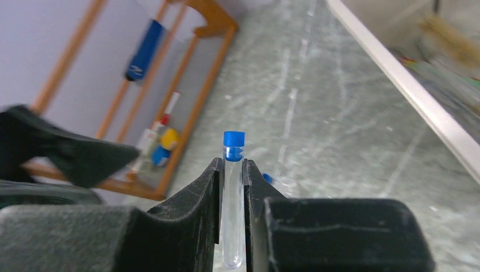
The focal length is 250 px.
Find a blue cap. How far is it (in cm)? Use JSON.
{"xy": [234, 137], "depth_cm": 14.4}
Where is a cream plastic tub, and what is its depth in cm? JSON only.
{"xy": [378, 21], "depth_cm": 33.4}
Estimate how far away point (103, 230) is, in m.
0.032
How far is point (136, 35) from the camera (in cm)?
76.9
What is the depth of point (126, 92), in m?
0.584
